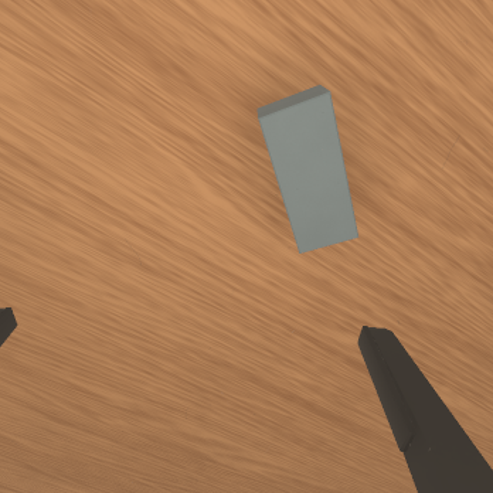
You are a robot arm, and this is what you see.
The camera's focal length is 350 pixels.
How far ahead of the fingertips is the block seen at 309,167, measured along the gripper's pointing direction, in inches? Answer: approximately 3.5 inches
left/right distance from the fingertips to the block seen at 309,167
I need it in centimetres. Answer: right 4.5 centimetres
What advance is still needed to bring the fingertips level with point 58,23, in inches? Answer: approximately 4.6 inches
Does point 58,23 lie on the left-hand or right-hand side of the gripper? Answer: left
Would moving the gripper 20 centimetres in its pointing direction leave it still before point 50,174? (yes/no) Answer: no
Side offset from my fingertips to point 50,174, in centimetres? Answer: left 9.1 centimetres
